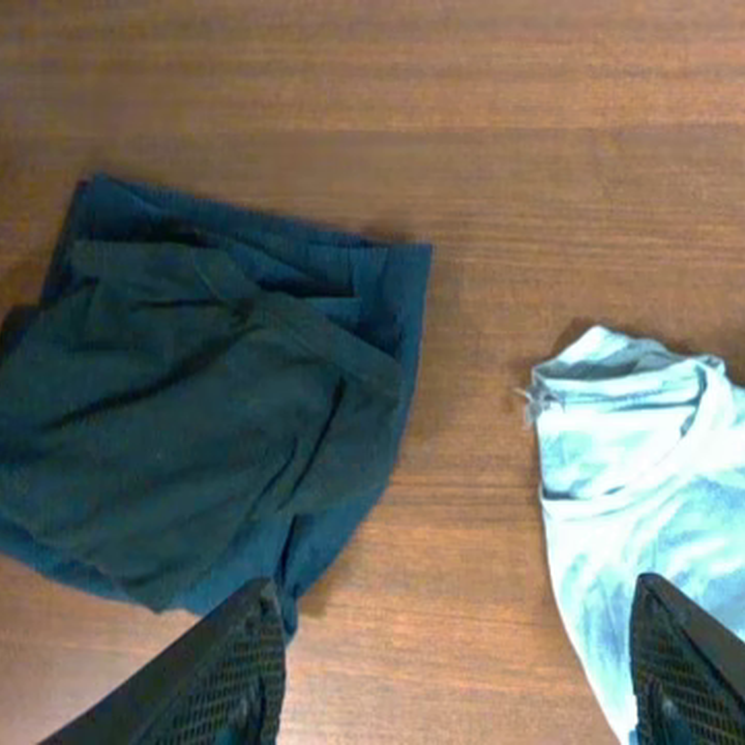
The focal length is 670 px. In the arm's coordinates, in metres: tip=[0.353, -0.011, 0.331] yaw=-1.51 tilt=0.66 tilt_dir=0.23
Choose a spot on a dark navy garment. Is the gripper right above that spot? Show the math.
Dark navy garment: pixel (170, 414)
Where the gripper would land: (527, 531)
Offset right in the picture ~ -0.196 m
Offset up in the picture ~ 0.064 m
Picture right, in the arm's axes = (cos(yaw), sin(yaw)) = (cos(-1.51), sin(-1.51)) = (0.061, -0.998)
Picture up, in the arm's axes = (-sin(yaw), cos(yaw)) = (0.998, 0.061)
Move = offset right * picture right + offset up * picture up = -0.196 * (0.061, -0.998) + 0.064 * (0.998, 0.061) = (0.052, 0.200) m
New position = tip + move = (0.353, -0.011) + (0.052, 0.200) = (0.405, 0.189) m
Distance to move = sqrt(0.052**2 + 0.200**2) = 0.207 m
Lined up (within 0.02 m)? 0.207 >= 0.02, so no
